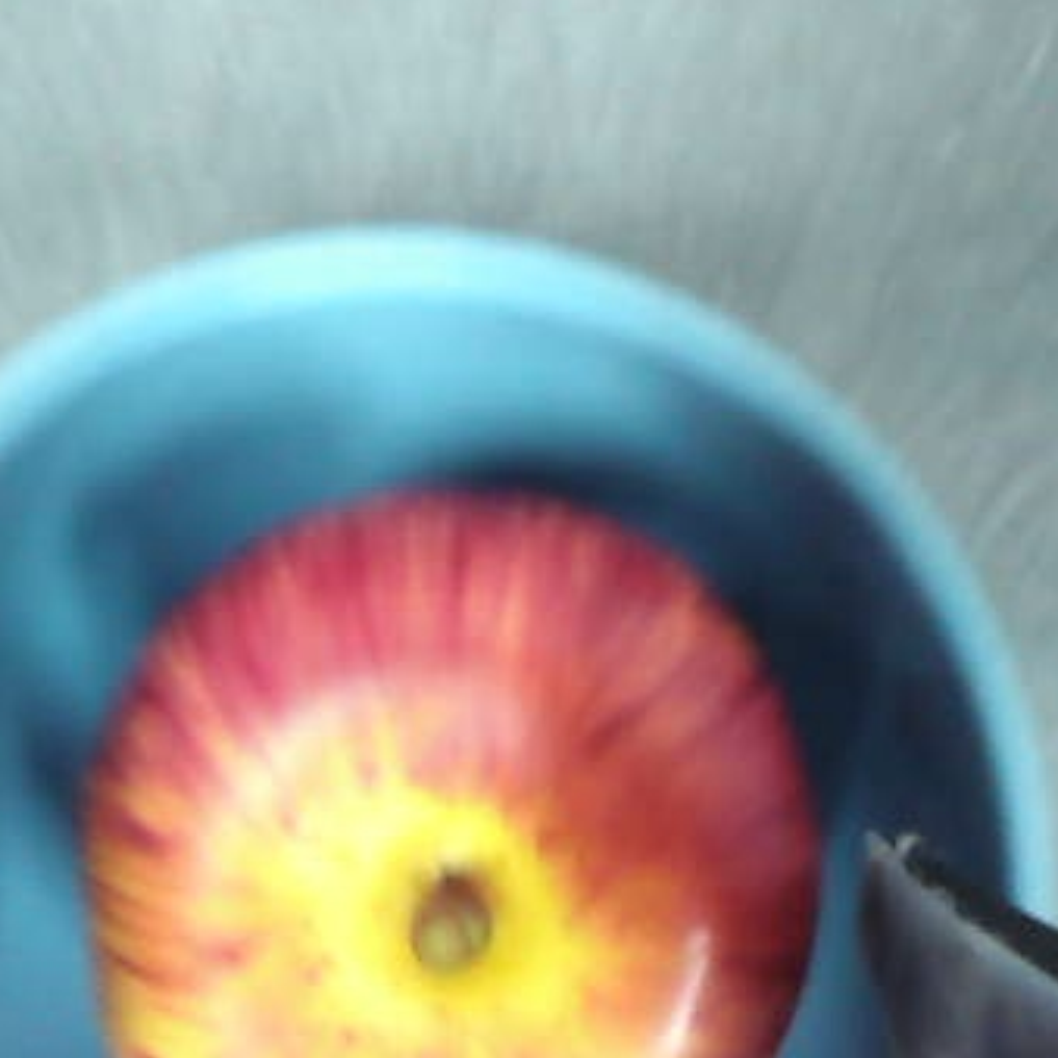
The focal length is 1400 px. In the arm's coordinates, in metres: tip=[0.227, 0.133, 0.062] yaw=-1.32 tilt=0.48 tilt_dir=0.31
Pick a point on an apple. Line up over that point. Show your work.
Apple: at (450, 869)
Going straight down, the gripper lands at: (394, 878)
Gap right in the image ~ 0.006 m
Gap up in the image ~ 0.002 m
Image right, in the arm's axes = (cos(yaw), sin(yaw)) = (cos(-1.32), sin(-1.32)) = (0.248, -0.969)
Image up, in the arm's axes = (-sin(yaw), cos(yaw)) = (0.969, 0.248)
Move = gap right * image right + gap up * image up = 0.006 * (0.248, -0.969) + 0.002 * (0.969, 0.248) = (0.003, -0.005) m
New position = tip + move = (0.227, 0.133) + (0.003, -0.005) = (0.230, 0.128) m
Distance to move = sqrt(0.003**2 + (-0.005)**2) = 0.006 m
Already lined up (within 0.02 m)? 0.006 < 0.02, so yes
